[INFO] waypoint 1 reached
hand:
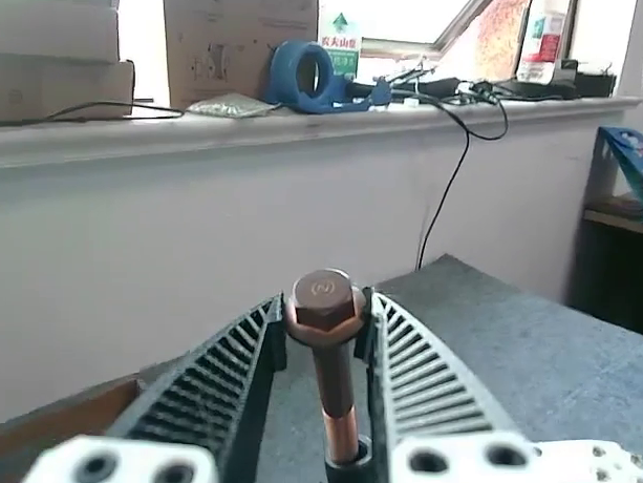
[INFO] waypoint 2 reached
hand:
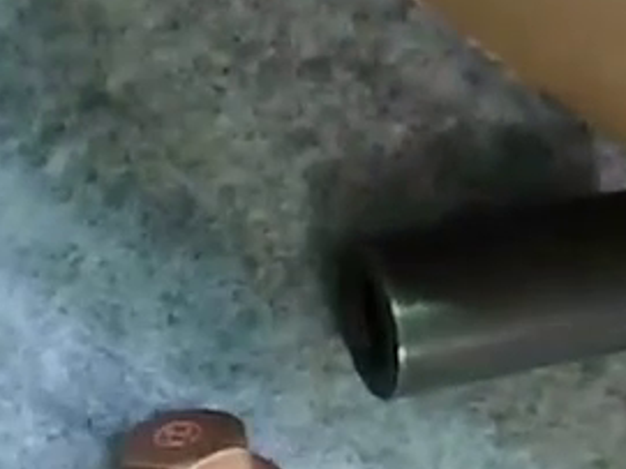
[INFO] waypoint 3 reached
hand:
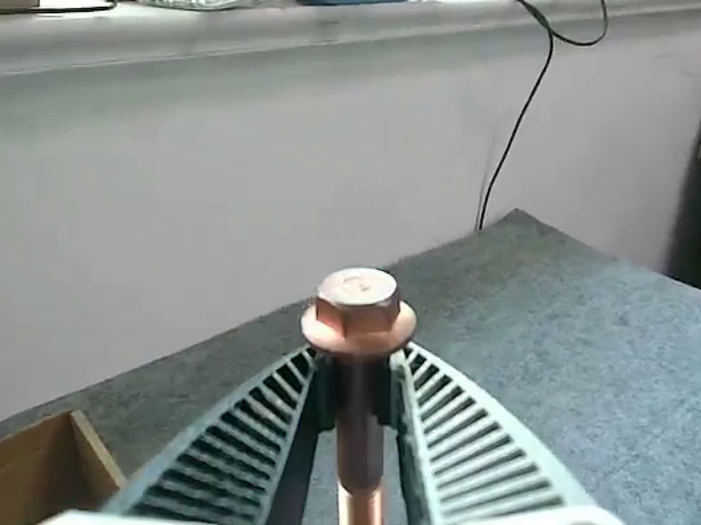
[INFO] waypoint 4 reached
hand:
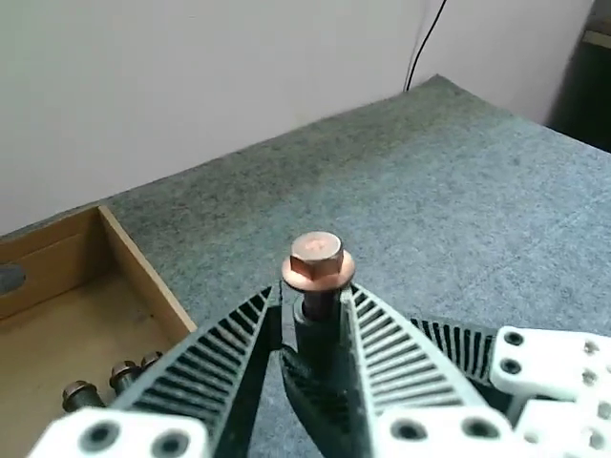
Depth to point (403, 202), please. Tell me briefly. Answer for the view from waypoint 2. The camera sees point (403, 202) at a depth of 0.121 meters.
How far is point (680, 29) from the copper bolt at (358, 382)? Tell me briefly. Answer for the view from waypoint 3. The direct distance between point (680, 29) and the copper bolt at (358, 382) works out to 0.861 meters.
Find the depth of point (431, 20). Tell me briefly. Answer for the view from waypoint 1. The depth of point (431, 20) is 1.127 meters.
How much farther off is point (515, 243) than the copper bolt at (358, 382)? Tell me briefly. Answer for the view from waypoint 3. Measured from the camera, point (515, 243) sits behind the copper bolt at (358, 382) by 0.580 meters.
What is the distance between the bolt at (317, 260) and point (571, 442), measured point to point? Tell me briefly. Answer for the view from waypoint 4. Straight-line distance, the bolt at (317, 260) to point (571, 442): 0.066 meters.
